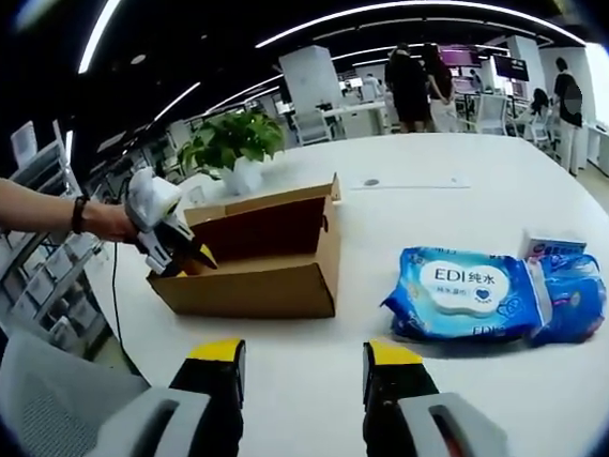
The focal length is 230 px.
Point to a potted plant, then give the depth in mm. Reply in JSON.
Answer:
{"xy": [231, 146], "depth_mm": 658}

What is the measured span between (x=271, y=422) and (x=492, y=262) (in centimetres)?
30.2

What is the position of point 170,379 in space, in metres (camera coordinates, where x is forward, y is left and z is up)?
(0.219, 0.185, -0.206)

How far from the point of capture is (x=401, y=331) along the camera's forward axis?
0.208 metres

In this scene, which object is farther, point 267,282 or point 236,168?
point 236,168

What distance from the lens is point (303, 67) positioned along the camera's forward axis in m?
4.477

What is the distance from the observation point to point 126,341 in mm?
294

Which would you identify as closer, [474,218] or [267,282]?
[267,282]

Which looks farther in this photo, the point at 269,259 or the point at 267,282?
the point at 269,259

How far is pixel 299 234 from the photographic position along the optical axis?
1.258ft

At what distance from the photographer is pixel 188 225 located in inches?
16.66

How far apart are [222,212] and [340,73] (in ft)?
20.339

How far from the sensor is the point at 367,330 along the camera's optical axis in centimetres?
22.9

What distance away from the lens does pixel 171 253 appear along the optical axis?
330 millimetres

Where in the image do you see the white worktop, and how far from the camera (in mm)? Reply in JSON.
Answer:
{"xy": [465, 390], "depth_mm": 128}

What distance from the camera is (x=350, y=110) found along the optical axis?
2828 millimetres

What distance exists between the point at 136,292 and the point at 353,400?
1.769 ft

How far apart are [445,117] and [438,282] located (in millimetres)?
2778

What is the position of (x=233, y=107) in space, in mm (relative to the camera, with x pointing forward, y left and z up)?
(5085, 1824, 3161)
